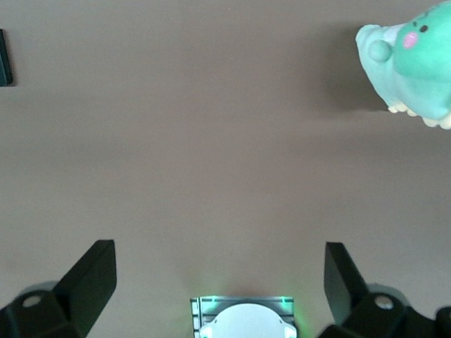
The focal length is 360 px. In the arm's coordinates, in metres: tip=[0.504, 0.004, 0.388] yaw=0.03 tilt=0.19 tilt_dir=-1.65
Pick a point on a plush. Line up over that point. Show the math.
Plush: at (433, 66)
Spot straight below the gripper: (242, 81)
Gap right in the picture ≈ 0.197 m
Gap up in the picture ≈ 0.049 m
Picture right, in the arm's axes = (cos(yaw), sin(yaw)) = (cos(0.03), sin(0.03)) = (1.000, 0.030)
Picture up, in the arm's axes = (-sin(yaw), cos(yaw)) = (-0.030, 1.000)
Move = gap right × picture right + gap up × picture up = 0.197 × (1.000, 0.030) + 0.049 × (-0.030, 1.000) = (0.196, 0.055) m
Goal = tip + move = (0.504, 0.004) + (0.196, 0.055) = (0.700, 0.059) m
Length of the move = √(0.196² + 0.055²) = 0.204 m
Lined up to begin with (within 0.02 m)? 0.204 ≥ 0.02, so no
